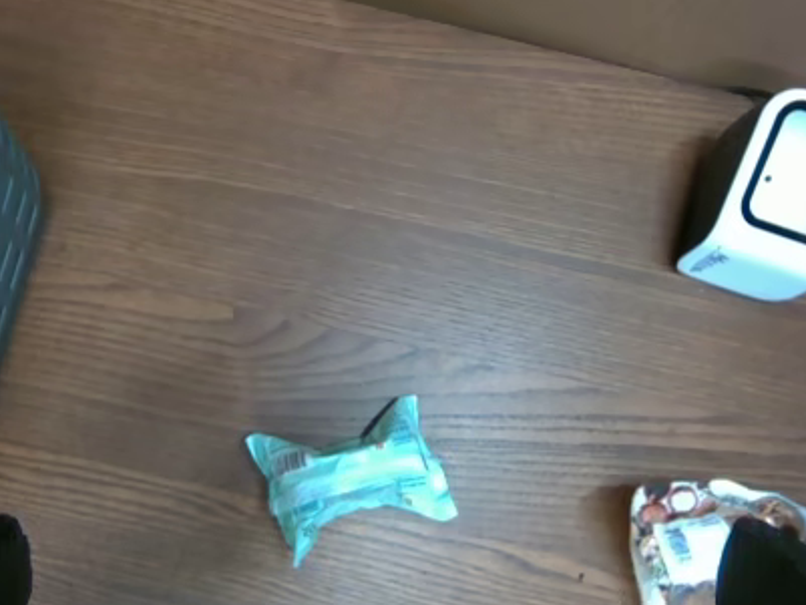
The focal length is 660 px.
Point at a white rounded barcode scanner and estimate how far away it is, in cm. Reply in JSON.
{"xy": [788, 177], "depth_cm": 42.4}
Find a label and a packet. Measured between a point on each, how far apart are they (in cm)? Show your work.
Label: pixel (690, 539), depth ≈ 41.0 cm
Packet: pixel (376, 471), depth ≈ 40.6 cm
Offset across the image ≈ 20.4 cm
Depth offset = 41.0 − 40.6 = 0.4 cm
Total distance = √(offset across the image² + depth offset²) = √(20.4² + 0.4²) = 20.4 cm
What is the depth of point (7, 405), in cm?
43.9
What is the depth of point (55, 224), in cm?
46.1
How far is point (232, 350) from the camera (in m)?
0.456
